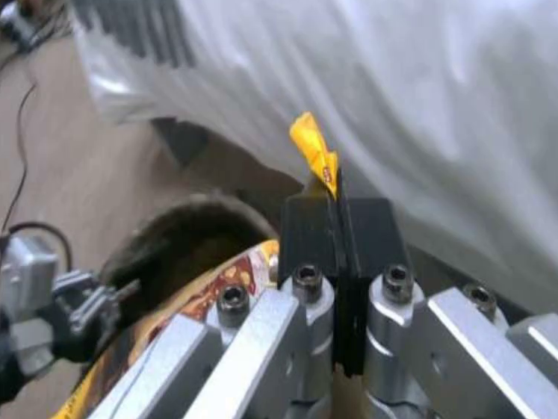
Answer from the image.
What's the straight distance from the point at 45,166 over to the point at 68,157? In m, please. Around 0.116 meters.
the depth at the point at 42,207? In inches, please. Its depth is about 51.6 inches.
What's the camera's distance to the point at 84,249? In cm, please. 113.2 centimeters, roughly.
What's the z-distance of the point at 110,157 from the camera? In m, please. Depth: 1.299 meters.
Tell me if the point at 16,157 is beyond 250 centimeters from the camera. no
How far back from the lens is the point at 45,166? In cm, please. Roughly 143.8 centimeters.
